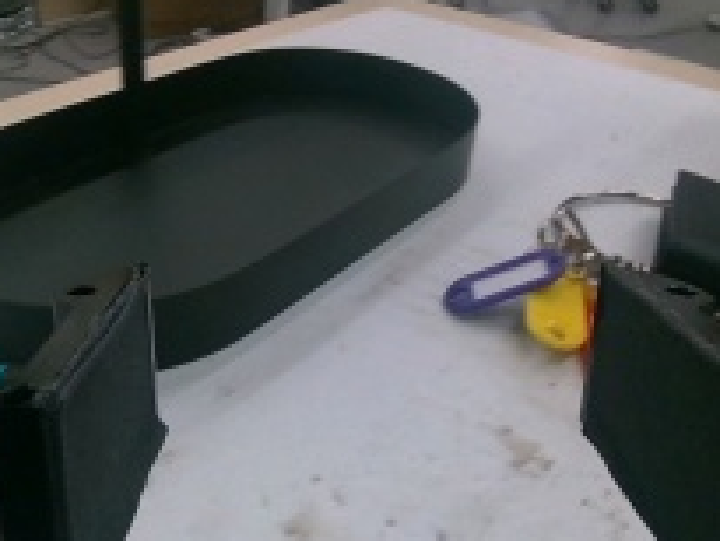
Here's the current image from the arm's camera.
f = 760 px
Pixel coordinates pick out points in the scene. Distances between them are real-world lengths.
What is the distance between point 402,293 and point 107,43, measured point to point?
My estimate is 92.2 in.

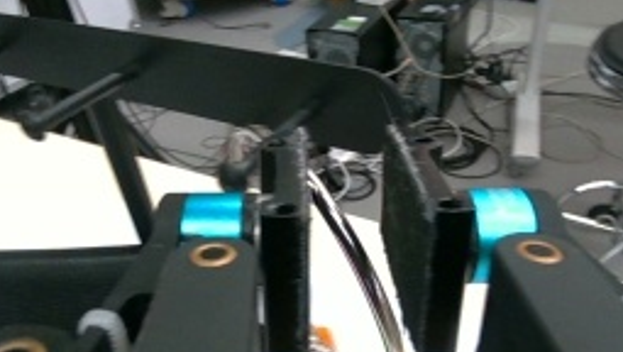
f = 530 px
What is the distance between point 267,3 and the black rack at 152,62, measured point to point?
My estimate is 114.9 in.

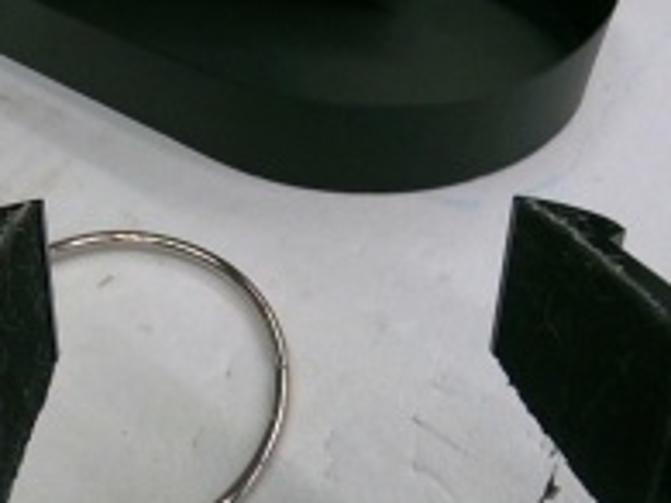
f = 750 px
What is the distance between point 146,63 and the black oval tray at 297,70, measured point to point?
My estimate is 2.3 in.

